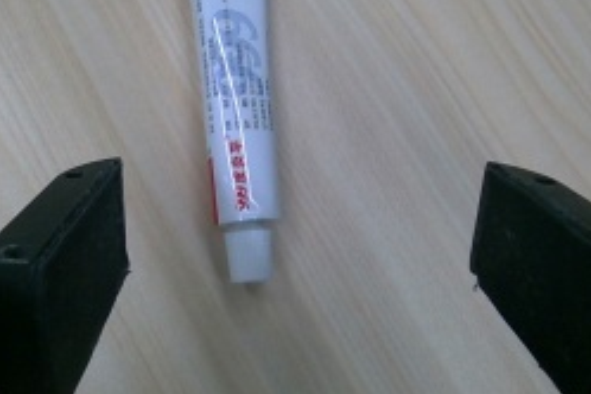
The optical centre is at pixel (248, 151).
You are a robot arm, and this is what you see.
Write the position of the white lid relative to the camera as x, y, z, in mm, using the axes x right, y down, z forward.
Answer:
0, 27, 159
